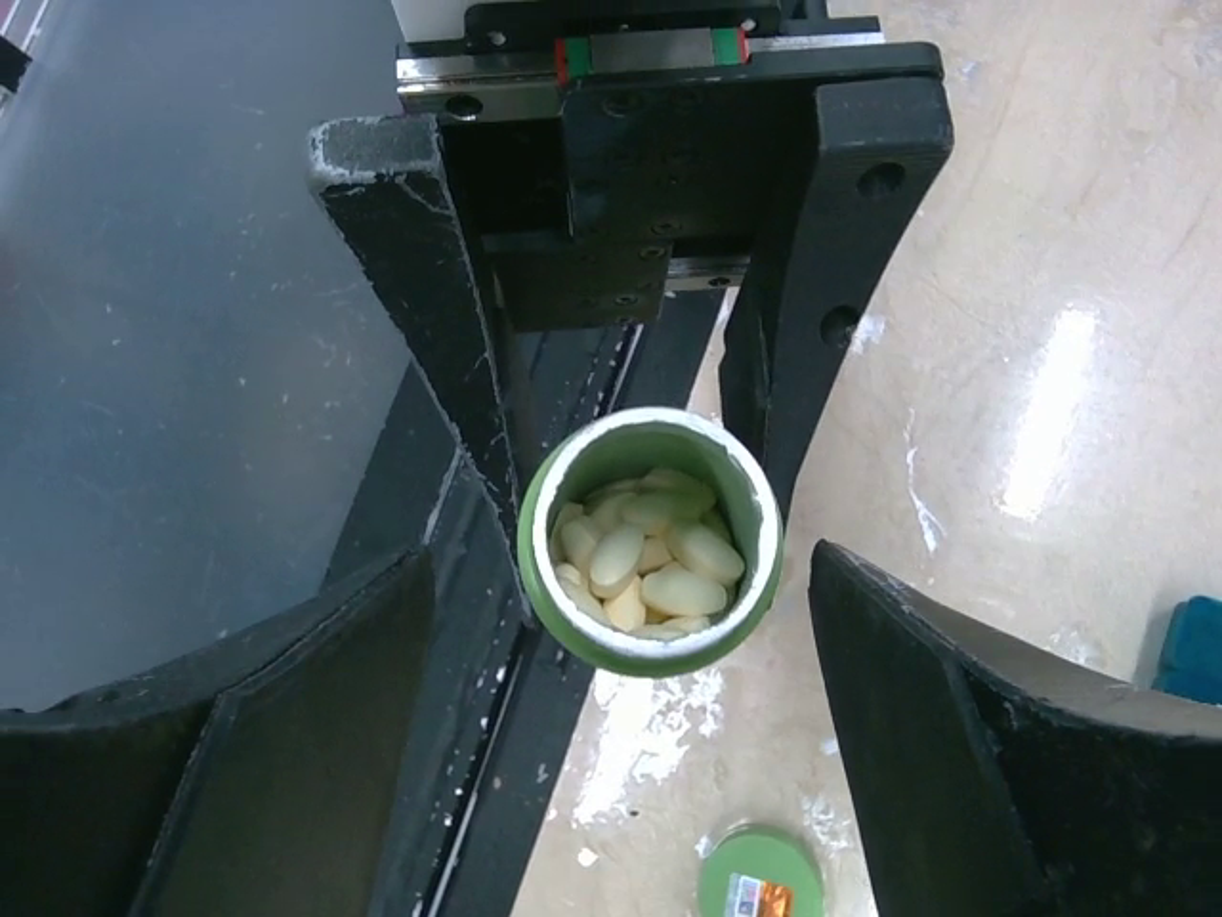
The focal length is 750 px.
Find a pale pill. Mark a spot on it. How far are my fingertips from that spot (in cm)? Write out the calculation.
Where the fingertips would meet: pixel (619, 560), depth ≈ 14.9 cm
Pale pill: pixel (617, 554), depth ≈ 14.0 cm
Forward = object depth - fingertip depth = 14.0 - 14.9 = -0.9 cm
Right of the fingertips ≈ 0.0 cm
Down from the fingertips ≈ -0.2 cm
Distance = sqrt(forward^2 + right^2 + down^2) = sqrt((-0.9)^2 + 0.0^2 + (-0.2)^2) = 0.9 cm
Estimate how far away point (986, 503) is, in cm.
31.6
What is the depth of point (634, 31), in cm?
11.7
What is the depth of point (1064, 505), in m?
0.31
